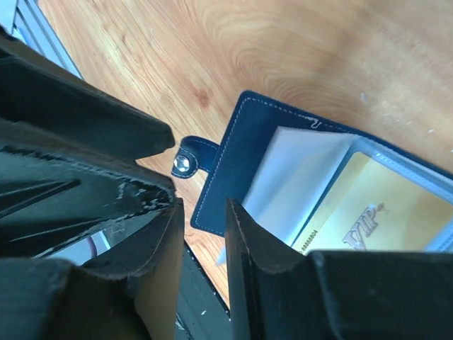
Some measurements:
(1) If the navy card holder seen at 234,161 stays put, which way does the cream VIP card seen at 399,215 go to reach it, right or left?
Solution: Left.
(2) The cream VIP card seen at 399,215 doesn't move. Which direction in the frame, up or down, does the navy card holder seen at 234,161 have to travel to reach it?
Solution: Down.
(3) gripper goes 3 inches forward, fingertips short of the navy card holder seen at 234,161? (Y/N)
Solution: N.
